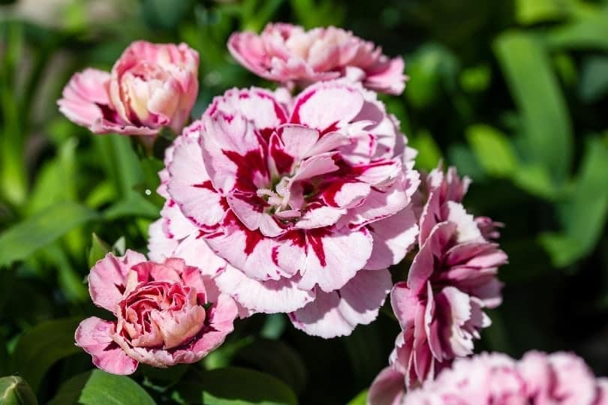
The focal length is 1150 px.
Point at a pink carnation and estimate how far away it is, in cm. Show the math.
Position in the image: (293, 202)
Edges: (167, 160), (412, 243)
Apparent size = √((412 − 167)² + (243 − 160)²) = 259 px
Real size ≈ 4.7 cm
Distance from the camera = focal length × real size / apparent size = 1150 × 4.7 / 259 = 20.9 cm
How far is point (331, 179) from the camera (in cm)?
21.4
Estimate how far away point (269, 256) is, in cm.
20.2
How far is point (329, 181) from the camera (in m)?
0.21
